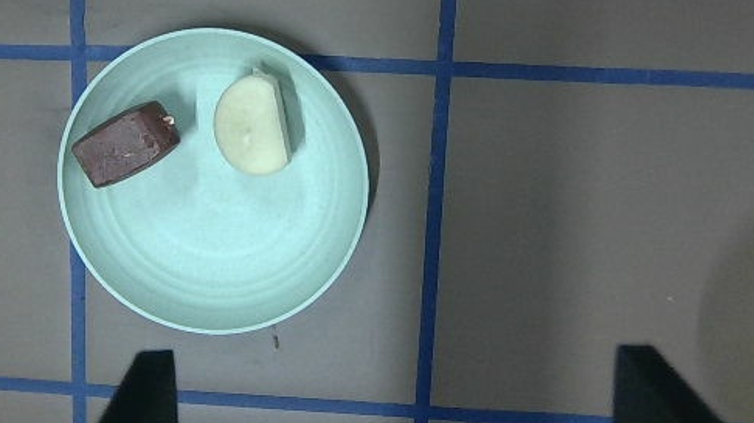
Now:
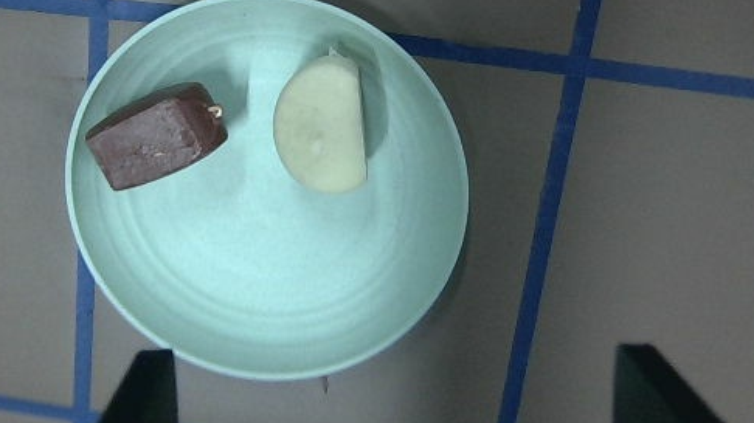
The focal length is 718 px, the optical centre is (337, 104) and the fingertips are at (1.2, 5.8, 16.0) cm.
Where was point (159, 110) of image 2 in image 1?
[125, 121]
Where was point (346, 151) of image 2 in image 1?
[269, 140]
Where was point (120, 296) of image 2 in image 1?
[106, 277]
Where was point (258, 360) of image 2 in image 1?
[218, 321]
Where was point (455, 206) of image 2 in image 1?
[359, 182]
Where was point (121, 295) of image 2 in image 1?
[107, 276]
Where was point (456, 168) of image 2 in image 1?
[357, 151]
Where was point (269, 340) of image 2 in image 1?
[226, 305]
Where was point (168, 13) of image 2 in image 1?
[129, 49]
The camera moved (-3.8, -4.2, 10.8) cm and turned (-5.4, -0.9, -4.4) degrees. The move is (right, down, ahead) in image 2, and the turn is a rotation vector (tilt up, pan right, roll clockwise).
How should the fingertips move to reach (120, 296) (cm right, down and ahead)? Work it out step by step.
Same point in image 1: (106, 277)
Lens distortion: small
With the camera's turn undone = (106, 277) rotated by (5.4, 0.9, 4.4) degrees = (112, 189)
Parallax in y = 189 - 296 = -107 px
Pixels from centre = 189 - 104 = 85 px
Depth = (focal length × move down - pixels from centre × move ahead) / parallax = (718 × (-4.2) - 85 × 10.8) / (-107) = (-3015.6 - 918) / (-107) = -3933.6 / (-107) = 36.8 cm
Right of the camera = (x - centre x) × depth / focal length = (120 - 337) × 36.8 / 718 = -11.1 cm
Down from the camera = (y - centre y) × depth / focal length = (296 - 104) × 36.8 / 718 = 9.8 cm
Offset = (right, down, depth) - fingertips = (-11.1, 9.8, 36.8) - (1.2, 5.8, 16.0) = (-12.3, 4.0, 20.8) cm
Would the fingertips close on that exact spot? no
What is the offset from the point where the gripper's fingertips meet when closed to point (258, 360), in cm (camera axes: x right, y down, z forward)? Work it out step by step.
Same point in image 1: (218, 321)
Lens distortion: small
With the camera's turn undone = (218, 321) rotated by (5.4, 0.9, 4.4) degrees = (219, 240)
Parallax in y = 240 - 360 = -120 px
Pixels from centre = 240 - 104 = 136 px
Depth = (focal length × move down - pixels from centre × move ahead) / parallax = (718 × (-4.2) - 136 × 10.8) / (-120) = (-3015.6 - 1468.8) / (-120) = -4484.4 / (-120) = 37.4 cm
Right of the camera = (x - centre x) × depth / focal length = (258 - 337) × 37.4 / 718 = -4.1 cm
Down from the camera = (y - centre y) × depth / focal length = (360 - 104) × 37.4 / 718 = 13.3 cm
Offset = (right, down, depth) - fingertips = (-4.1, 13.3, 37.4) - (1.2, 5.8, 16.0) = (-5.3, 7.5, 21.4) cm
Would the fingertips close on that exact spot? no
